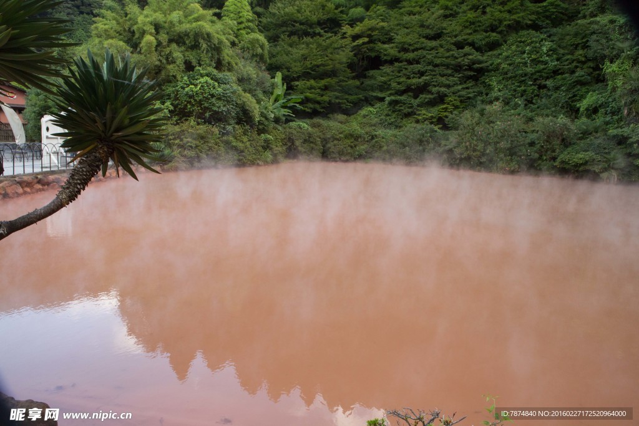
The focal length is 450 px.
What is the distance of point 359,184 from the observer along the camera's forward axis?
11.7 metres

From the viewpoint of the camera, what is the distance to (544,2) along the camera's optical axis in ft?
61.7

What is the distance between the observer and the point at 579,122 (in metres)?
14.2

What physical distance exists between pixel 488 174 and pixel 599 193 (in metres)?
3.64

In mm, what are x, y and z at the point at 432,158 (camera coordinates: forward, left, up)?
(16828, -4206, 2016)

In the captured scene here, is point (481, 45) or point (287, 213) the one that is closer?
point (287, 213)

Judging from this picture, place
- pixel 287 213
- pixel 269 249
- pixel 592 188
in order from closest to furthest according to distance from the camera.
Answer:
pixel 269 249 → pixel 287 213 → pixel 592 188

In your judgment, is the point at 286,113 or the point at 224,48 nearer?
the point at 224,48

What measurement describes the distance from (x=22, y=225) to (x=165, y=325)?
165 centimetres

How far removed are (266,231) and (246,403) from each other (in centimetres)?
395

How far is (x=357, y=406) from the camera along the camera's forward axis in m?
2.57

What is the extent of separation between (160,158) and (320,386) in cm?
168

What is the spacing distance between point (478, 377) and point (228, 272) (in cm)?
266

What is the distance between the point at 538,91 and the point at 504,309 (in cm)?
1571

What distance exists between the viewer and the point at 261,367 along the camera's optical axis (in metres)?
2.89

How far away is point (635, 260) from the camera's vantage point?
5.55m

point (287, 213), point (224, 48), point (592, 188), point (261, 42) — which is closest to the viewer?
point (287, 213)

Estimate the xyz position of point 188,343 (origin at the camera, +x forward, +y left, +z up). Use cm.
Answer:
(314, 91, -90)

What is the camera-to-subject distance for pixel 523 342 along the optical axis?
3.33 meters

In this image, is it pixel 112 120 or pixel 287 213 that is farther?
pixel 287 213

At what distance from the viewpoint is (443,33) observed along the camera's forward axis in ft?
64.2

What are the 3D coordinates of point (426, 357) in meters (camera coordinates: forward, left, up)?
(3.09, -0.73, -0.98)

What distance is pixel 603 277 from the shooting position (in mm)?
4875
